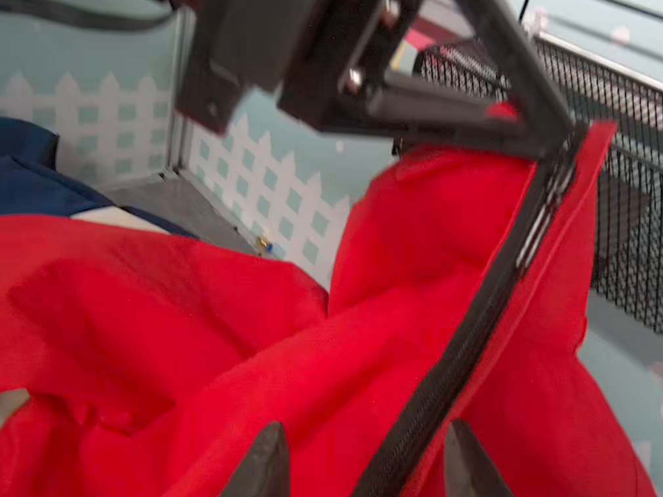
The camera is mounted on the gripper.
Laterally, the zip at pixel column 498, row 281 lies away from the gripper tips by 3.9 centimeters to the right.
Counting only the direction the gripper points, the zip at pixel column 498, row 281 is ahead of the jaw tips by 4.8 centimeters.
